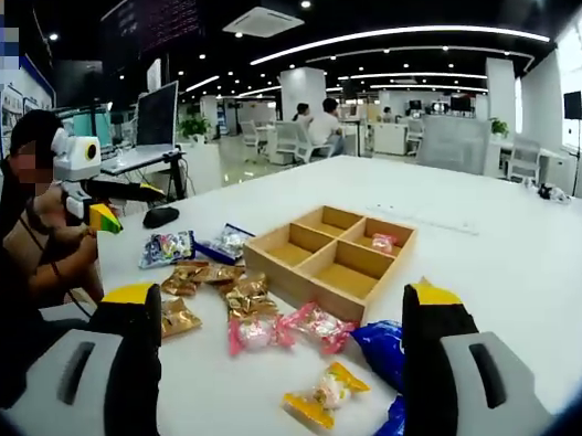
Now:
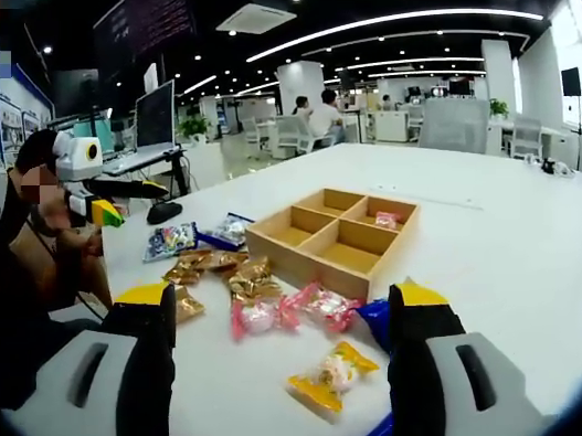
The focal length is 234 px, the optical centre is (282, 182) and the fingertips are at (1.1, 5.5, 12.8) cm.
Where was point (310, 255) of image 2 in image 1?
[308, 276]
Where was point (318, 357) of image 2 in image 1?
[312, 377]
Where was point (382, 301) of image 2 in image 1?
[376, 326]
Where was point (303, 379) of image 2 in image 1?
[297, 396]
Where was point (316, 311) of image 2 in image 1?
[312, 332]
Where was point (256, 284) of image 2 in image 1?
[253, 301]
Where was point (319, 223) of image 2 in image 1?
[317, 242]
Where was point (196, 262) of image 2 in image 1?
[192, 273]
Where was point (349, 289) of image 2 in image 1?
[345, 313]
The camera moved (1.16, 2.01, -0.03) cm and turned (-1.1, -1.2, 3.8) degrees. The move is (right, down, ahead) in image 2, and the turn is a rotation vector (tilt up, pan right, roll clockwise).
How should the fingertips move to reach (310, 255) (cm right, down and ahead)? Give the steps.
In image 1: (308, 276)
Lens distortion: too large to triangulate
Depth ~ 26.0 cm
Right of the camera ~ 3.3 cm
Down from the camera ~ 8.5 cm
Offset = (right, down, depth) - fingertips = (3.3, 8.5, 26.0) - (1.1, 5.5, 12.8) = (2.2, 3.0, 13.2) cm
Between the fingers? no
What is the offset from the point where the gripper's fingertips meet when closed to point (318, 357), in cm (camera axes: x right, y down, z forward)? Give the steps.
In image 1: (312, 377)
Lens distortion: too large to triangulate
Depth ~ 16.9 cm
Right of the camera ~ 3.3 cm
Down from the camera ~ 16.2 cm
Offset = (right, down, depth) - fingertips = (3.3, 16.2, 16.9) - (1.1, 5.5, 12.8) = (2.2, 10.7, 4.1) cm
Between the fingers? no
